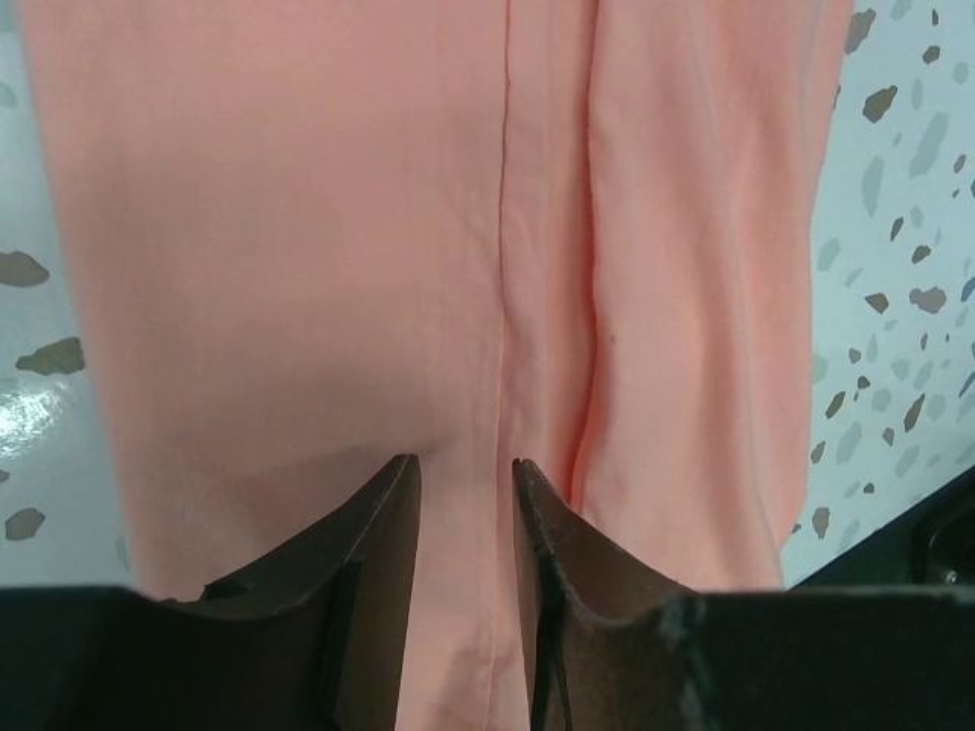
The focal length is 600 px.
pointing line of jaws within 0.01 m of the pink cloth at (x=476, y=235) -> no
